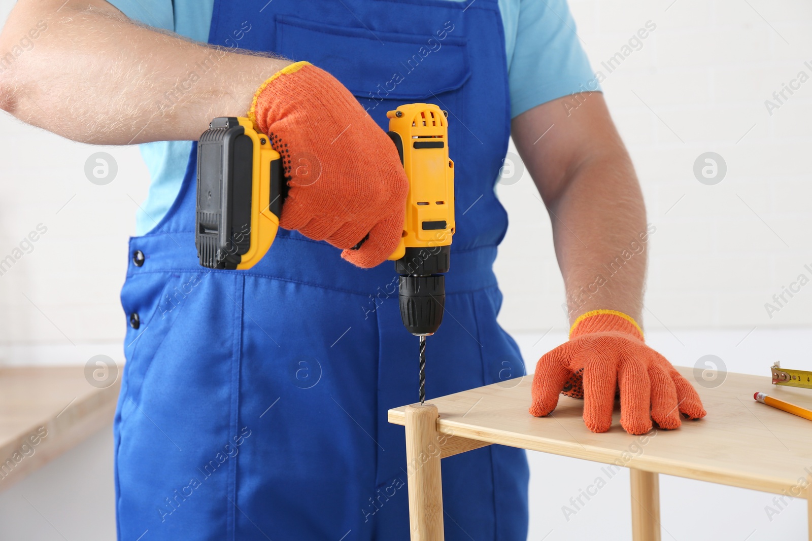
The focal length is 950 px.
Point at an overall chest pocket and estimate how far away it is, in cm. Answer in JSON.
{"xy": [382, 62], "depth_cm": 90.5}
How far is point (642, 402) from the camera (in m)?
0.724
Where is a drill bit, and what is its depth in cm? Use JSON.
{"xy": [422, 368], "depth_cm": 78.5}
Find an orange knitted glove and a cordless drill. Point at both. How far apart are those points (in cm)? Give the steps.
Orange knitted glove: pixel (333, 164), depth ≈ 71.4 cm
Cordless drill: pixel (263, 190), depth ≈ 68.5 cm
Gap across the image ≈ 5.3 cm
Depth gap = 71.4 - 68.5 = 2.9 cm
Distance = √(gap across the image² + depth gap²) = √(5.3² + 2.9²) = 6.0 cm
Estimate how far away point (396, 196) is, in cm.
74.3
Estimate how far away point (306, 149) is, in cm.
70.4
